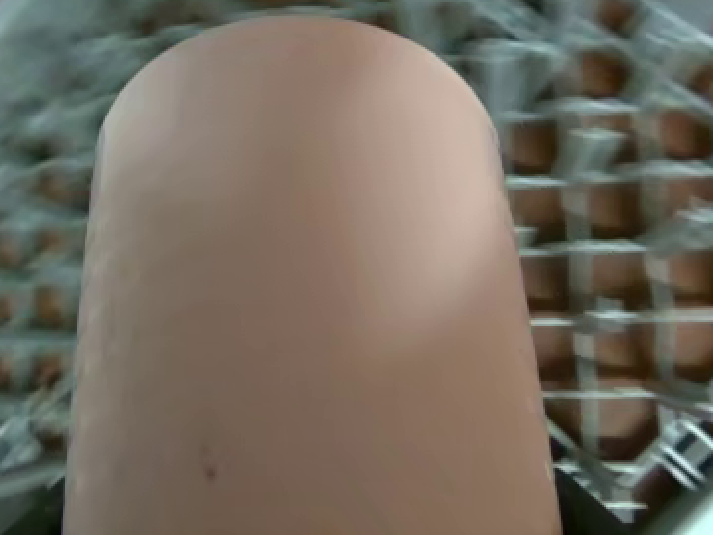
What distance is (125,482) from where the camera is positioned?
70 millimetres

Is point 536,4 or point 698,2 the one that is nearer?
point 698,2

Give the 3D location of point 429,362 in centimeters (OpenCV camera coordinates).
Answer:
(0.8, 1.1, 7.5)

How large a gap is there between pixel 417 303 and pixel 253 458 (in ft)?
0.09

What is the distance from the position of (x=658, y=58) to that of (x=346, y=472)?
0.33 meters

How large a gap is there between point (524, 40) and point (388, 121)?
284 mm

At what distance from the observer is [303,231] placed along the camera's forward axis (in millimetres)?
76

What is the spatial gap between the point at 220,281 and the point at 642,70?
12.43 inches

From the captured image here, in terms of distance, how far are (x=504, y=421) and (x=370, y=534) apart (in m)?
0.02

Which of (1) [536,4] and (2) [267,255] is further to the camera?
(1) [536,4]

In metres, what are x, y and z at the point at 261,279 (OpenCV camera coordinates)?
(-0.011, 0.001, 0.074)

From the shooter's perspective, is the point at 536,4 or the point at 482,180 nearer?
the point at 482,180

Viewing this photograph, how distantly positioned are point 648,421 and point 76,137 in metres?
0.37

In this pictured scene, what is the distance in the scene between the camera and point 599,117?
0.33m

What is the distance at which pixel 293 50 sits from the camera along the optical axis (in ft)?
0.28

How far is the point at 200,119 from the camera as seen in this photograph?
83 mm

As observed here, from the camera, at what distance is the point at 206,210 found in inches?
3.07

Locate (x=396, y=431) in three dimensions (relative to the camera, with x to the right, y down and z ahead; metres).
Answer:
(0.004, 0.018, 0.070)

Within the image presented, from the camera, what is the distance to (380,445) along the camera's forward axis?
6.8 cm

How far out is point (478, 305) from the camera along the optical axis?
0.08 meters

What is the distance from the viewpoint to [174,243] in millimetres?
78

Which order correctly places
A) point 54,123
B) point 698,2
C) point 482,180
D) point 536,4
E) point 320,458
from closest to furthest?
1. point 320,458
2. point 482,180
3. point 698,2
4. point 536,4
5. point 54,123

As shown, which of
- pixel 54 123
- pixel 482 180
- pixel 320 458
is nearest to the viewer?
pixel 320 458
